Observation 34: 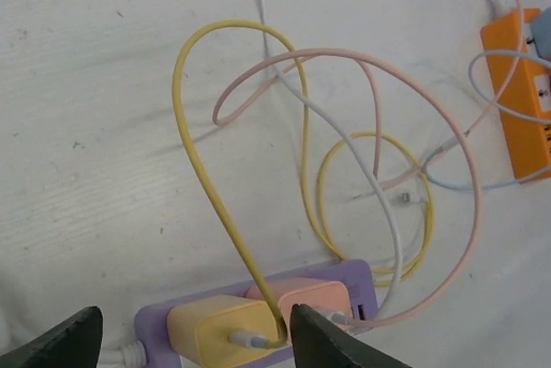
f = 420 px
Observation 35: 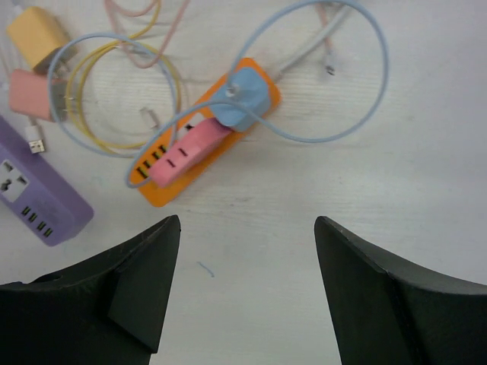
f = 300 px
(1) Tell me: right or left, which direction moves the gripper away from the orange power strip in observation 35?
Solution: Right.
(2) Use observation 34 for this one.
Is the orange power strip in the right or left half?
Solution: Right.
